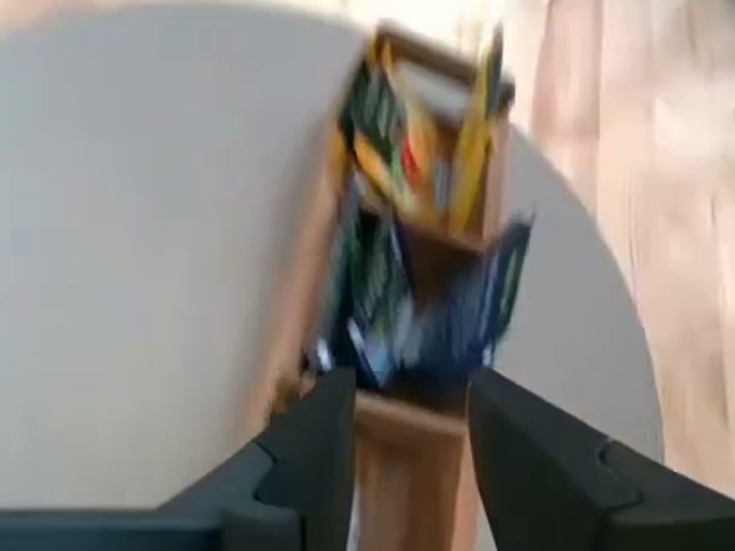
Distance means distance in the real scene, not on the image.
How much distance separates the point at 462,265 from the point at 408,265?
22 millimetres

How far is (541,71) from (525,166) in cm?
8.7

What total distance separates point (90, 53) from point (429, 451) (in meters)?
0.23

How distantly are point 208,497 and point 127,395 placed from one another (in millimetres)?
168

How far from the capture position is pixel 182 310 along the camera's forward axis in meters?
0.23

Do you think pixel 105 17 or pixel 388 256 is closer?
pixel 388 256

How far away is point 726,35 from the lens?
0.50 meters

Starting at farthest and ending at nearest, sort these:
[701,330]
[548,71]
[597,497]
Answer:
[548,71], [701,330], [597,497]

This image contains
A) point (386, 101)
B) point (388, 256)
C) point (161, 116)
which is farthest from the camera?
point (161, 116)

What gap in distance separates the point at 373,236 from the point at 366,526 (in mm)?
103

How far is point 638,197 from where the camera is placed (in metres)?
0.37

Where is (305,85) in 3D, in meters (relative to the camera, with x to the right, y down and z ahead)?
(-0.032, -0.098, 0.306)

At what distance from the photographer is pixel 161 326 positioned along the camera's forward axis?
226 millimetres

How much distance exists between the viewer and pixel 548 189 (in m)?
0.34

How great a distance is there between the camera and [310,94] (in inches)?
11.97

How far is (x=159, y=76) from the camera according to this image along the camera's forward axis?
0.28 m

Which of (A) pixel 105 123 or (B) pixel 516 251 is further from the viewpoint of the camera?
(A) pixel 105 123

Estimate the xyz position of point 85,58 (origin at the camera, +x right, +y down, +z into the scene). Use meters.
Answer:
(-0.128, -0.098, 0.265)

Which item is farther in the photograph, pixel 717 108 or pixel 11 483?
pixel 717 108

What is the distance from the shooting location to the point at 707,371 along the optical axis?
1.067 feet

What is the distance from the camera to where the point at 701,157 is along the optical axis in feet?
1.35

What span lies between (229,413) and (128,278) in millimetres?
67

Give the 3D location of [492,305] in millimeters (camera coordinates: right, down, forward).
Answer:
(41, 10, 192)
